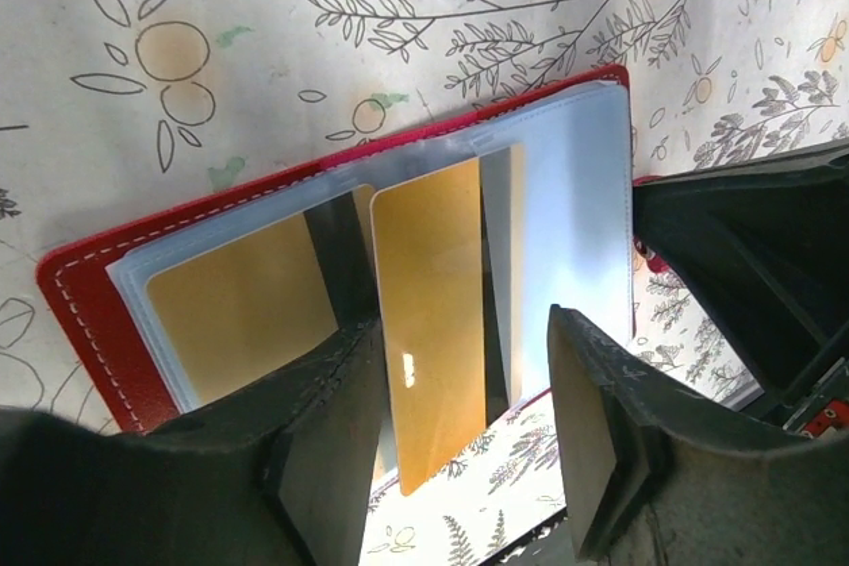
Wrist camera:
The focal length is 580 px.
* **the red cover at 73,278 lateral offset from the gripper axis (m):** left: 0.075
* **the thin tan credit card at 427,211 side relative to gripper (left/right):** left
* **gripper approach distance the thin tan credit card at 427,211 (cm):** 1.4
